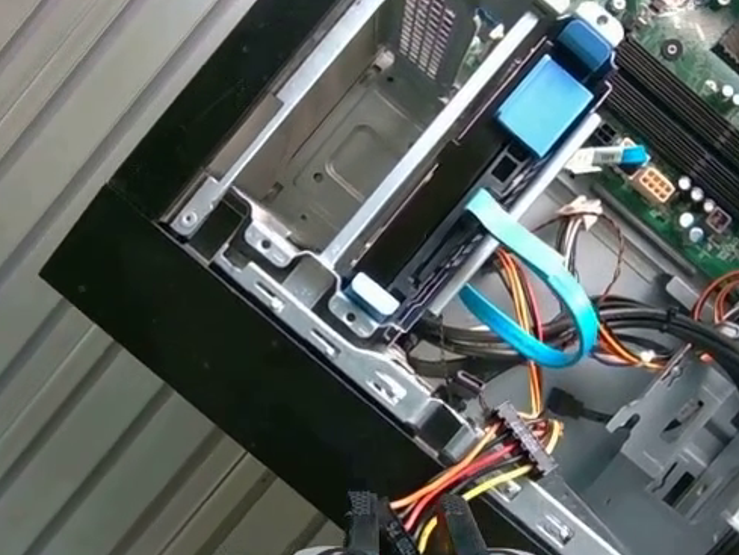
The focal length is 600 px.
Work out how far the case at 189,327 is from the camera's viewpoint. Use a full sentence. From the viewpoint of this photo, the case at 189,327 is 177 mm away.
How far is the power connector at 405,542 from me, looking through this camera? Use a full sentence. The estimated depth of the power connector at 405,542 from the camera is 163 mm.
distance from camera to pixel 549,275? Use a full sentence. The range from the camera to pixel 549,275 is 182 mm.
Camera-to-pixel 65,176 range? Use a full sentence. From the viewpoint of this photo, pixel 65,176 is 353 mm away.
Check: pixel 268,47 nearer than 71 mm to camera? no
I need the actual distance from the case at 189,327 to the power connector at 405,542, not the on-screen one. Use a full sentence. The distance separating the case at 189,327 and the power connector at 405,542 is roughly 87 mm.
